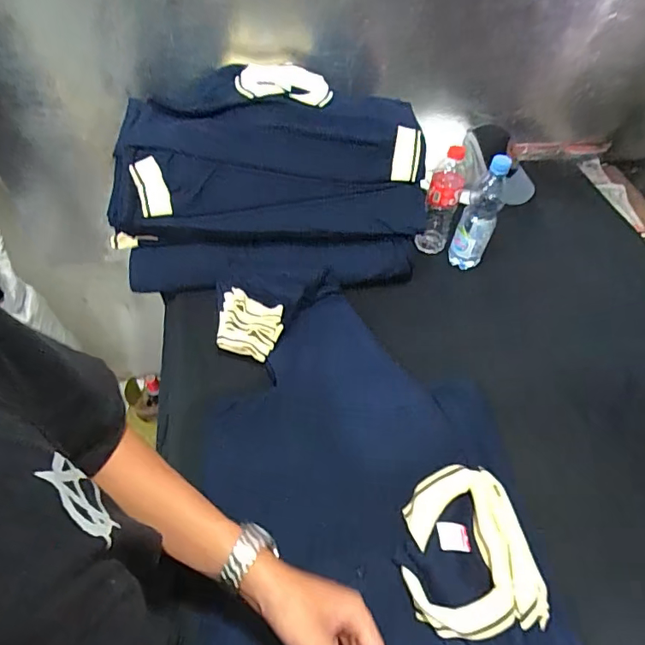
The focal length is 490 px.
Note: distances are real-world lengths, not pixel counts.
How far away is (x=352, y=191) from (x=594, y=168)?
79.3 centimetres

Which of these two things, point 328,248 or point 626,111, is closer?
point 328,248

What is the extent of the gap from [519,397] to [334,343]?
1.280ft

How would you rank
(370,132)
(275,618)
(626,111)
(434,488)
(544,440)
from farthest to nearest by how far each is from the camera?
(626,111), (544,440), (370,132), (434,488), (275,618)

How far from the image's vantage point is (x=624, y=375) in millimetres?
954

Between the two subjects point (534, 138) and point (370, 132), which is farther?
point (534, 138)

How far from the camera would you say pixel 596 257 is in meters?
1.045

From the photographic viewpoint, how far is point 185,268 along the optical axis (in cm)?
90.4

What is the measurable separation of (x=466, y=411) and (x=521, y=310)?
0.743ft

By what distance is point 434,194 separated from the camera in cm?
94.7

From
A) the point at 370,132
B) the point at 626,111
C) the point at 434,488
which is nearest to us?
the point at 434,488

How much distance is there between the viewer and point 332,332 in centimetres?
88.7

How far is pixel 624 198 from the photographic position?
118.1 centimetres

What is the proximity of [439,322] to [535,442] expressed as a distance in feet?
0.976

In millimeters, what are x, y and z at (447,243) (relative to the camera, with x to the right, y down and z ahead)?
(266, -168, 1041)

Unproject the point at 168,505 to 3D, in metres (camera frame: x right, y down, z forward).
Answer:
(-0.143, 0.169, 0.446)

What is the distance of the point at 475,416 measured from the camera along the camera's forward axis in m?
0.969

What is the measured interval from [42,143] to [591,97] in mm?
1258

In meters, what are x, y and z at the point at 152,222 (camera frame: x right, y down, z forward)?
(-0.291, -0.171, 0.829)

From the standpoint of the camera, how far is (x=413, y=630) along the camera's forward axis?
56.6 centimetres

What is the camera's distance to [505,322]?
976 millimetres

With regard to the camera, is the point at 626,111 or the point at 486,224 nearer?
the point at 486,224

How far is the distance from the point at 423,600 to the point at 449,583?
37 mm
